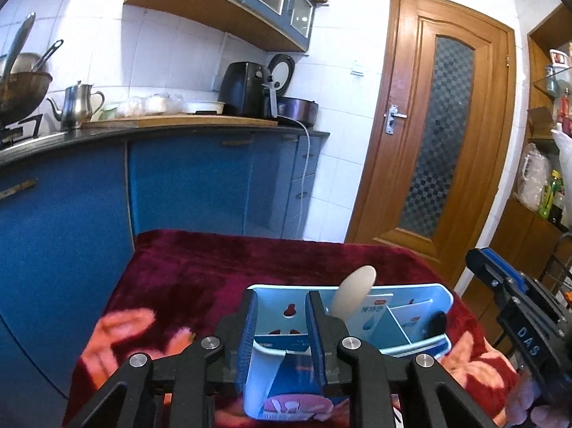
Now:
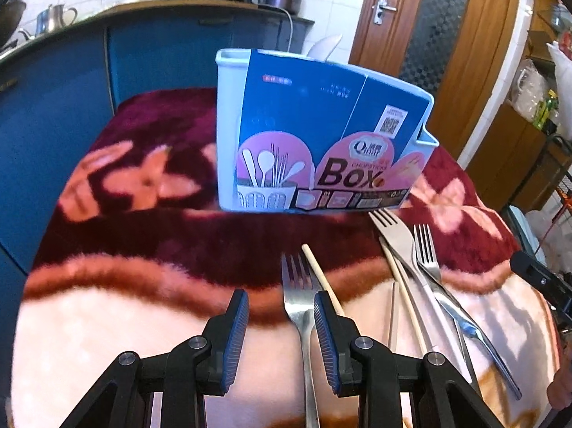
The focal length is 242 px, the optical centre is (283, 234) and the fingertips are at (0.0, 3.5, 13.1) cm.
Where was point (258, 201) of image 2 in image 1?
[281, 417]
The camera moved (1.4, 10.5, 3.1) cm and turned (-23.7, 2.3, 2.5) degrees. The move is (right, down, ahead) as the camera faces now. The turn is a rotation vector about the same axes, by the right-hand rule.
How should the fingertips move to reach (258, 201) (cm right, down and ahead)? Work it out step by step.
Match in image 1: (281, 417)
Lens distortion: too large to triangulate
Estimated depth: about 18.3 cm
Right of the camera = (x - centre x) * depth / focal length = (258 - 283) * 18.3 / 242 = -1.9 cm
Down from the camera = (y - centre y) * depth / focal length = (201 - 234) * 18.3 / 242 = -2.5 cm
Offset = (right, down, depth) - fingertips = (-1.9, -2.5, 18.3) - (0.0, 3.5, 13.1) = (-1.9, -6.0, 5.2) cm
Would closing now pinch that exact spot? no
